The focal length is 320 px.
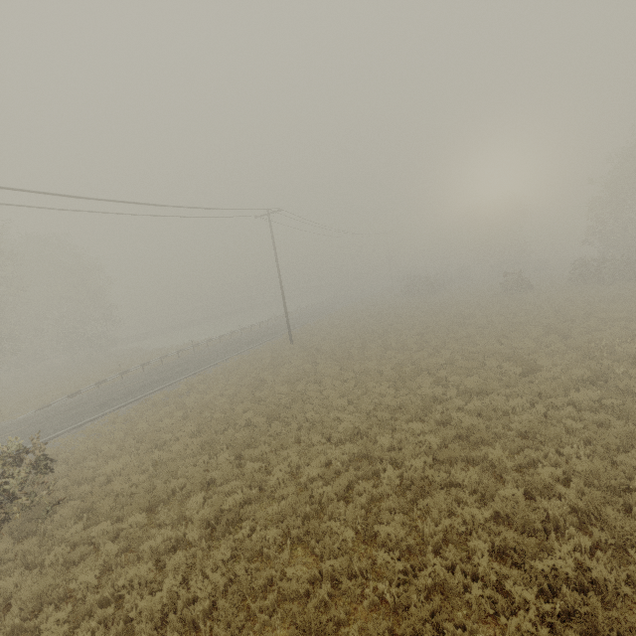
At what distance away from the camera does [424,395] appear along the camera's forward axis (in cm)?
1348

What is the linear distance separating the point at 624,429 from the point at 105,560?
13.6 meters

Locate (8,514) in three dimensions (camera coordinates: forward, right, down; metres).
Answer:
(9.45, -9.20, 5.83)

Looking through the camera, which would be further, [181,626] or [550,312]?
[550,312]

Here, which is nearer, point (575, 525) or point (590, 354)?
point (575, 525)

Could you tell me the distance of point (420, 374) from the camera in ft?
53.4

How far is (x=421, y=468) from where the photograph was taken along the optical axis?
8.85 metres

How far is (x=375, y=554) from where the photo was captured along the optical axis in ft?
20.4

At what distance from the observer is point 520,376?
14250 mm

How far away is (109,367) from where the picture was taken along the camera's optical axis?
33062mm

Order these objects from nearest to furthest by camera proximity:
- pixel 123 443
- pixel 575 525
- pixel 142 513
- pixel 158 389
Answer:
pixel 575 525 < pixel 142 513 < pixel 123 443 < pixel 158 389

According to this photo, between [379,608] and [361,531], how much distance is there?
4.99ft

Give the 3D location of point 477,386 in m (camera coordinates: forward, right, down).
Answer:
(12.89, 6.47, 2.76)

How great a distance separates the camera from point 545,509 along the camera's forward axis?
22.9ft

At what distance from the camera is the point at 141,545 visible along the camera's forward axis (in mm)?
8055

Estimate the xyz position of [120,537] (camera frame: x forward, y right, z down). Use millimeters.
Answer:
(8492, -5268, 5852)

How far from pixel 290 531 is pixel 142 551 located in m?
3.64

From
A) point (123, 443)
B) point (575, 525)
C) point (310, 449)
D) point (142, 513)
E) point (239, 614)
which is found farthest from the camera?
point (123, 443)

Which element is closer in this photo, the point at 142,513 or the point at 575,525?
the point at 575,525
